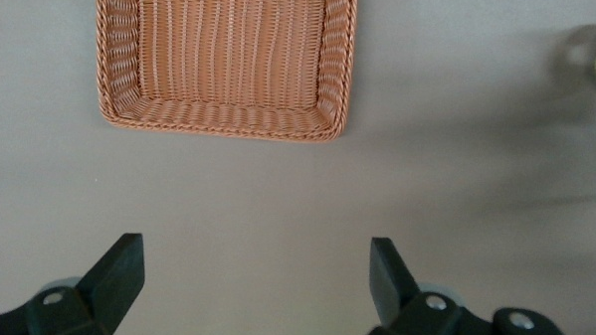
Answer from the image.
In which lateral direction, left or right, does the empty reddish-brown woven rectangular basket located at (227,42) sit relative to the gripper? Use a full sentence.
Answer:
To reach the empty reddish-brown woven rectangular basket located at (227,42), the hand has to go left.
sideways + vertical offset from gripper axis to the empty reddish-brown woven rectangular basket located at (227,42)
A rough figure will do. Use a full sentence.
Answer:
The in-plane displacement from the gripper axis to the empty reddish-brown woven rectangular basket located at (227,42) amounts to 0.07 metres left and 0.13 metres up.
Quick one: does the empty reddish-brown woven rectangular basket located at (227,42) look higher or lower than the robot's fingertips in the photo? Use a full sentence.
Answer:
In the photo, the empty reddish-brown woven rectangular basket located at (227,42) appears higher than the robot's fingertips.
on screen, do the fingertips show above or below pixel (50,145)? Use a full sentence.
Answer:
The fingertips appear below pixel (50,145) in the frame.
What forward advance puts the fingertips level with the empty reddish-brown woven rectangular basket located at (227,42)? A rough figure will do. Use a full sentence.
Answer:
The forward offset of the empty reddish-brown woven rectangular basket located at (227,42) from the gripper's fingertips along the tool axis is 0.42 metres.
